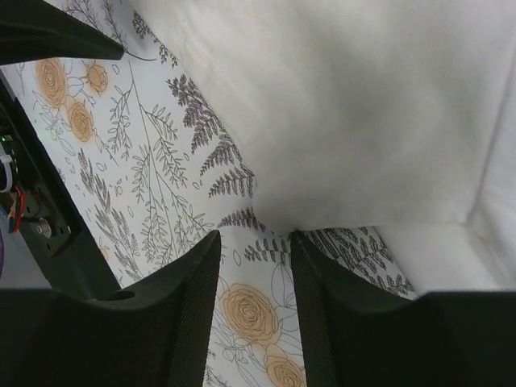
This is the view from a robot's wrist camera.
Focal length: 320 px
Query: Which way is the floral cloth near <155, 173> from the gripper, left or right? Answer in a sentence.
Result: Pretty sure it's left.
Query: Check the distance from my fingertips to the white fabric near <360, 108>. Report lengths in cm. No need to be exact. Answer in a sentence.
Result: It measures 7 centimeters.
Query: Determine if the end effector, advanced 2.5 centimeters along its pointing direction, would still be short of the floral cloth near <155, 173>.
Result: Yep
